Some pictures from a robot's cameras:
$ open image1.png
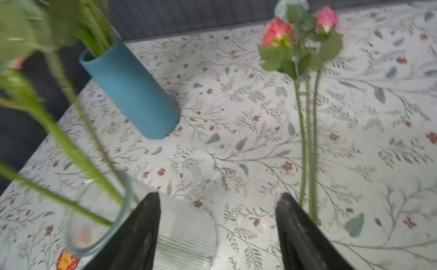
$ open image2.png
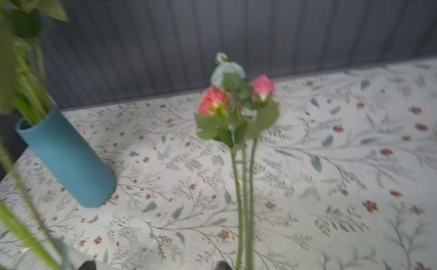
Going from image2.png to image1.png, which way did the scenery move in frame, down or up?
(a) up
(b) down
a
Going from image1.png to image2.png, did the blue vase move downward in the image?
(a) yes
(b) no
a
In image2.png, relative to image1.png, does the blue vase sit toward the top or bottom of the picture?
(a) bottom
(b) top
a
